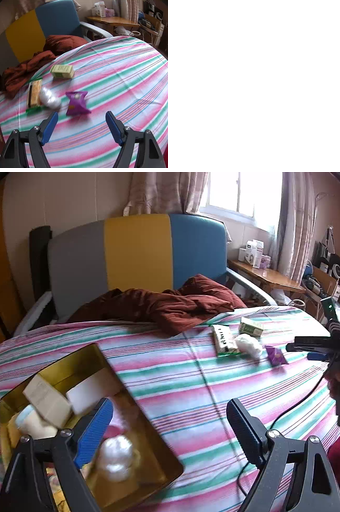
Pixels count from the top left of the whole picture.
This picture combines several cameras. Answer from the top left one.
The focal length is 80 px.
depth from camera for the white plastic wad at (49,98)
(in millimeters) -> 180 mm
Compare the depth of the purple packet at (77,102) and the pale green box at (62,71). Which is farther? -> the pale green box
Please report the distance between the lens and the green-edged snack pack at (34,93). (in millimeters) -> 208 mm
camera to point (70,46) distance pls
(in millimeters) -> 417 mm
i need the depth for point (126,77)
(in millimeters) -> 223 mm
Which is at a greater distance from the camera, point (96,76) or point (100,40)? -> point (100,40)
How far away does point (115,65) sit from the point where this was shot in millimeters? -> 254 mm
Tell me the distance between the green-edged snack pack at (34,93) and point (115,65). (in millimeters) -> 279 mm
